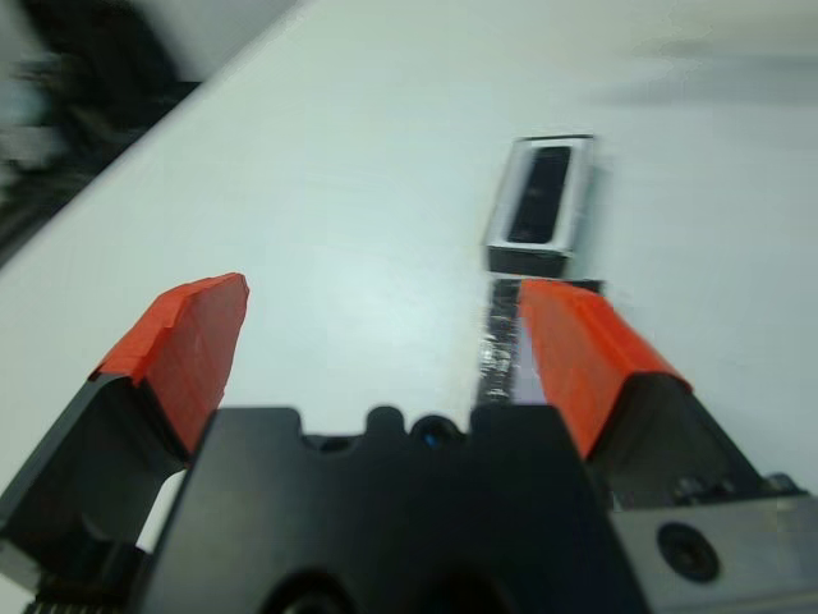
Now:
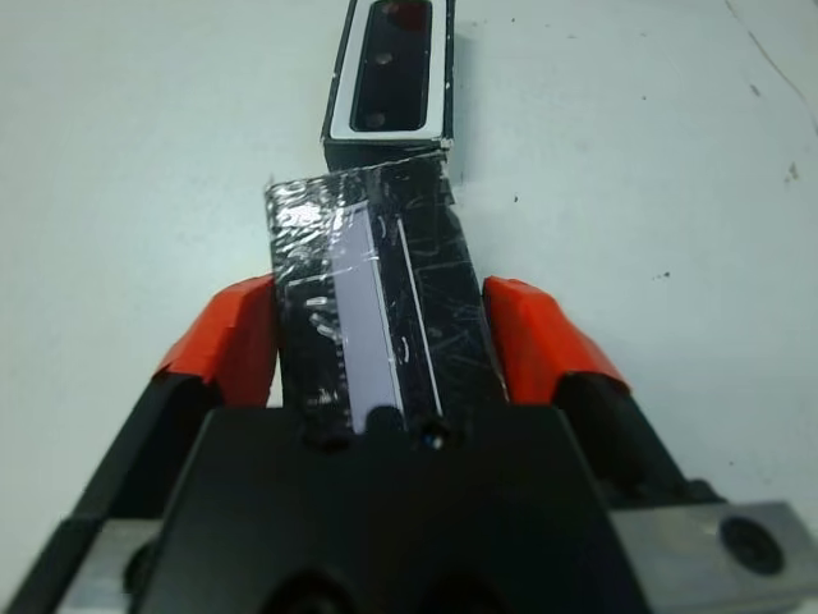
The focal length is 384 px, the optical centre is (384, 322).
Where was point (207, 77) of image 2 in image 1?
[408, 196]
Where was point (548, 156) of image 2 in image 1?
[660, 262]
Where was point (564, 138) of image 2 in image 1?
[676, 249]
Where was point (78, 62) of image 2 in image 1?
[327, 182]
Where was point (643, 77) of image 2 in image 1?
[757, 200]
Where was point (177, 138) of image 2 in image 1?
[386, 236]
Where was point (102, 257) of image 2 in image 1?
[338, 307]
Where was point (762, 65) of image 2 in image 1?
out of view
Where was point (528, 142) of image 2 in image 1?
[644, 250]
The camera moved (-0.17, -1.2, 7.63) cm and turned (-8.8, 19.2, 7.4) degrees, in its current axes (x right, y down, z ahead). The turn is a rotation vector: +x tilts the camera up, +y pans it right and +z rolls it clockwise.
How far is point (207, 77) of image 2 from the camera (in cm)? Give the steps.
Same point in image 1: (408, 196)
Lens distortion: small
With the camera's turn undone = (408, 196) rotated by (8.8, -19.2, -7.4) degrees = (251, 125)
Parallax in y = 125 − 77 = 48 px
Pixels from centre = 125 − 322 = -197 px
Depth = (focal length × move down − pixels from centre × move ahead) ÷ parallax = (384 × (-1.2) − (-197) × 7.63) ÷ 48 = (-460.8 − (-1503.11)) ÷ 48 = 1042.31 ÷ 48 = 21.7 cm
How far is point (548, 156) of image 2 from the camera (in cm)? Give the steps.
Same point in image 1: (660, 262)
Lens distortion: small
With the camera's turn undone = (660, 262) rotated by (8.8, -19.2, -7.4) degrees = (493, 190)
Parallax in x = 493 − 548 = -55 px
Pixels from centre = 493 − 384 = 109 px
Depth = (focal length × move right − pixels from centre × move ahead) ÷ parallax = (384 × (-0.17) − 109 × 7.63) ÷ (-55) = (-65.28 − 831.67) ÷ (-55) = -896.95 ÷ (-55) = 16.3 cm
